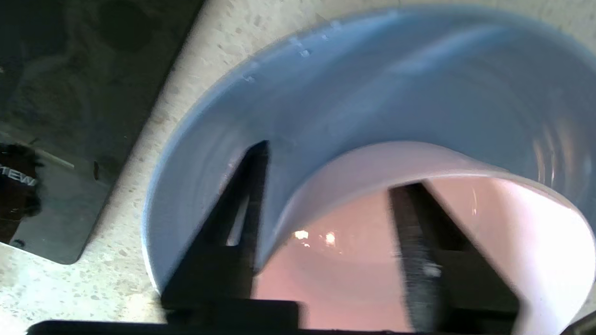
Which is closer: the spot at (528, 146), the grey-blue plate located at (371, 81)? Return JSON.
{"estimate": "grey-blue plate located at (371, 81)"}
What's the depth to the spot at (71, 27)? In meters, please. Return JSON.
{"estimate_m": 0.108}
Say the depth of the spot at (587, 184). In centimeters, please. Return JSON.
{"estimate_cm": 15.1}
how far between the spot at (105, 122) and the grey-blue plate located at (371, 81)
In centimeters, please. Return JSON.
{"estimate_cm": 10.9}
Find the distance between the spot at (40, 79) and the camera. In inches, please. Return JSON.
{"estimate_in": 4.5}
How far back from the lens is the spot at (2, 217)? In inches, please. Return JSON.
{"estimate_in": 5.6}
